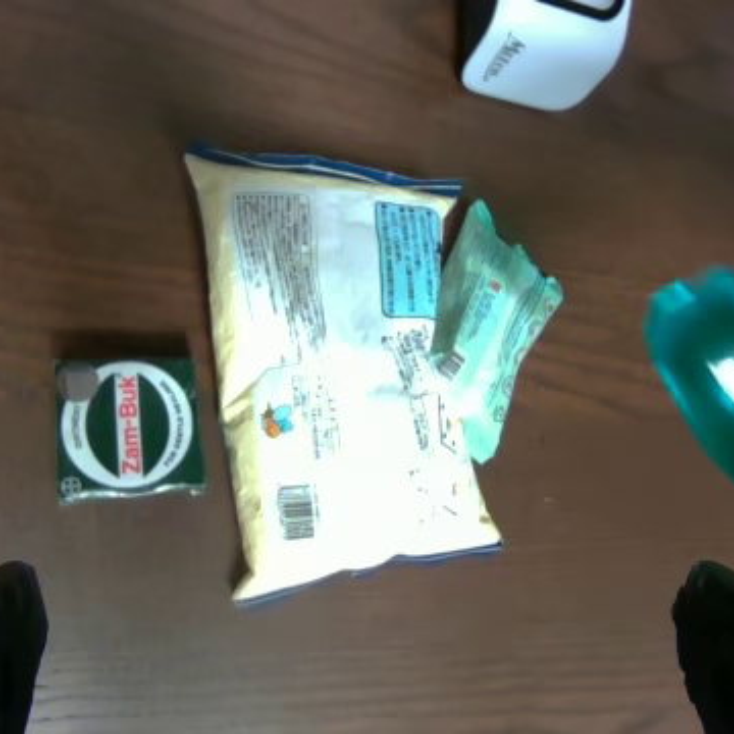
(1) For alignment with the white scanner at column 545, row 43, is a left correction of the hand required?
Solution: No
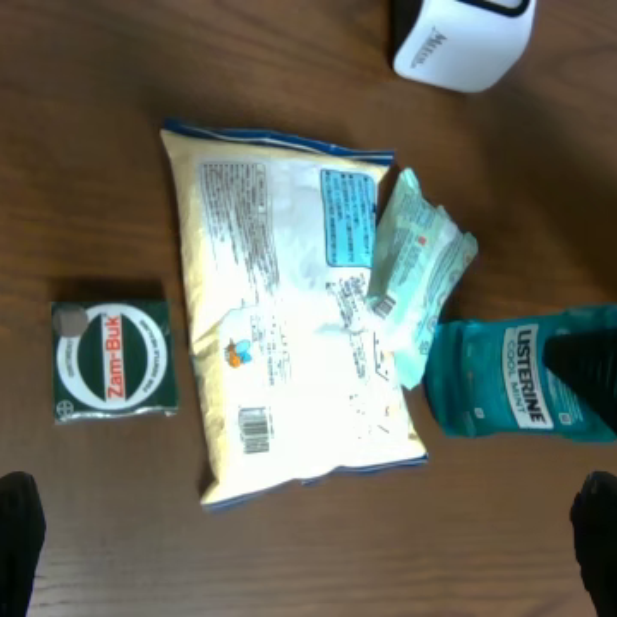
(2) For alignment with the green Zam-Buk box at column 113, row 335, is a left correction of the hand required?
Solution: Yes
